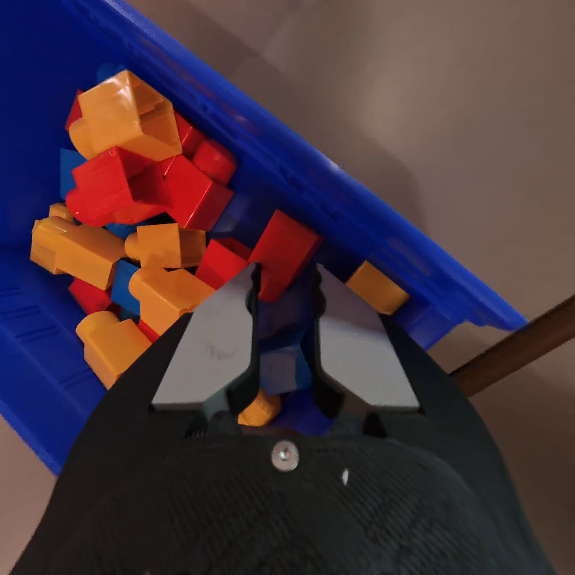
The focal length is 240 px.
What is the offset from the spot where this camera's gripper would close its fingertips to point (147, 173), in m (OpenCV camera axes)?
(-0.092, -0.060, 0.006)

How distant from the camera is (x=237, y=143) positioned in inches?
5.11

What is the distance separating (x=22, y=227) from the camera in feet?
0.667

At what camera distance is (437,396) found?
6.5 centimetres

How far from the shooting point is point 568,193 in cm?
13.4

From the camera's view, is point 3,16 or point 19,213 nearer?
point 3,16

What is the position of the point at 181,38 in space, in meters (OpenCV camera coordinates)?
(-0.078, -0.184, 0.178)

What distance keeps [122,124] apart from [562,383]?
0.975ft

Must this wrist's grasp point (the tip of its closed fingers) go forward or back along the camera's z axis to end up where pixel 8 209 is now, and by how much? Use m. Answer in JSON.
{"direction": "forward", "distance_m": 0.036}

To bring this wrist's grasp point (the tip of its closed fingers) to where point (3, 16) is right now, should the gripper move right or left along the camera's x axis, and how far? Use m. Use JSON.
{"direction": "left", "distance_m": 0.154}

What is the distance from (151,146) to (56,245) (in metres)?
0.109

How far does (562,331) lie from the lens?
0.145m

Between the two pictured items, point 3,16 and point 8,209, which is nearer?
point 3,16

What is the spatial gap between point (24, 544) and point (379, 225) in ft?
2.277

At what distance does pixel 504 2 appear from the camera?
12.8cm

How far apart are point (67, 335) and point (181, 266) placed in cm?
11.1

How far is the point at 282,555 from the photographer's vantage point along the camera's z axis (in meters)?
0.038

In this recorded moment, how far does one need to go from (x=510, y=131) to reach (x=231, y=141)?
0.519 ft

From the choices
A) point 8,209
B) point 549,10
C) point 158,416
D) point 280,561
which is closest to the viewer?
point 280,561

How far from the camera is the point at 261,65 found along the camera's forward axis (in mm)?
167

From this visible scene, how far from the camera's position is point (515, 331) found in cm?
15.3

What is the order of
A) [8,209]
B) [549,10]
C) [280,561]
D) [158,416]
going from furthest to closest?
[8,209] → [549,10] → [158,416] → [280,561]

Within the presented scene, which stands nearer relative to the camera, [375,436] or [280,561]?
[280,561]

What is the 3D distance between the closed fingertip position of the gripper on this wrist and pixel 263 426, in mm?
123

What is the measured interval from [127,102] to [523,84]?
21.2cm

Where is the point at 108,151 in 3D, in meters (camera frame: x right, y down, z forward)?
(-0.099, -0.075, 0.134)

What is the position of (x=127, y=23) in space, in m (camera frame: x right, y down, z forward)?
(-0.057, -0.094, 0.086)
